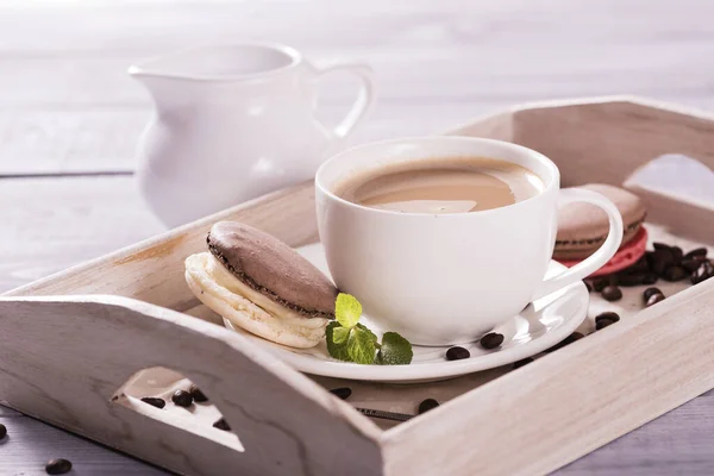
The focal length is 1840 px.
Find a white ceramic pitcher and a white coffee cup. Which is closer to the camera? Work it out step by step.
White ceramic pitcher: at (233, 126), depth ≈ 83.5 cm
White coffee cup: at (449, 246), depth ≈ 67.5 cm
Comparison: 67.5 < 83.5
Closer: white coffee cup
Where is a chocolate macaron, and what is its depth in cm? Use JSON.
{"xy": [262, 286], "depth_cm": 68.0}
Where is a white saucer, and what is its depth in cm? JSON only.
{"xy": [431, 361], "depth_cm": 69.0}
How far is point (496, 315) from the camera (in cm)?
69.5
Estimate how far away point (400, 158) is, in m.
0.760
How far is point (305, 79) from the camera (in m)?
0.851
